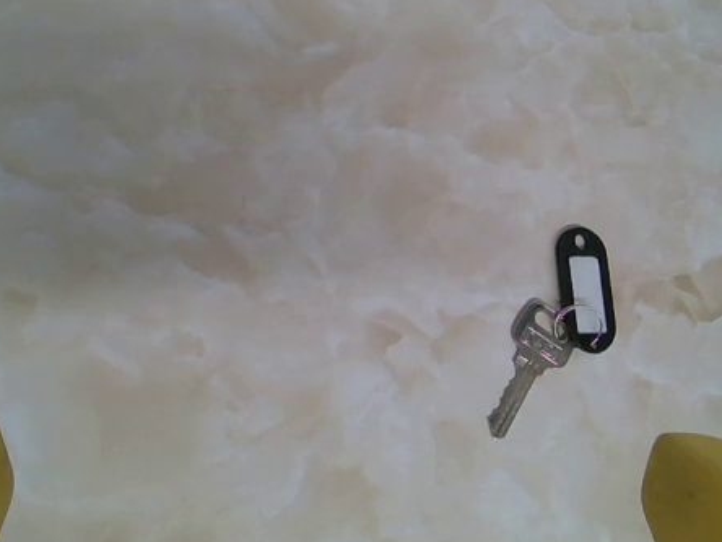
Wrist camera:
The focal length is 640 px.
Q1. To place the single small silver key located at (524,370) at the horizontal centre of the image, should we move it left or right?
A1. left

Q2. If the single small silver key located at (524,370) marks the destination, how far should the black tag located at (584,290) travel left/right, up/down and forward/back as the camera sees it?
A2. 2.7 centimeters left, 2.8 centimeters down, 1.2 centimeters back

